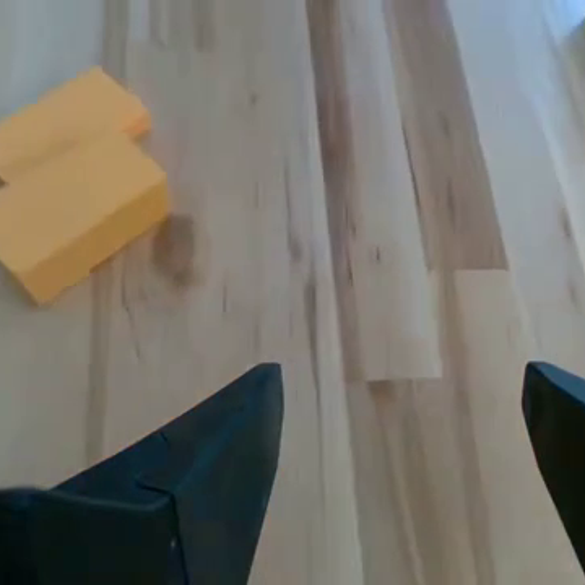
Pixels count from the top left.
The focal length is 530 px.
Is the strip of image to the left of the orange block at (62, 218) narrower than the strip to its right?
yes

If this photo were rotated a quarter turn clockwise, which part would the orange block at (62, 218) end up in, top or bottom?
top

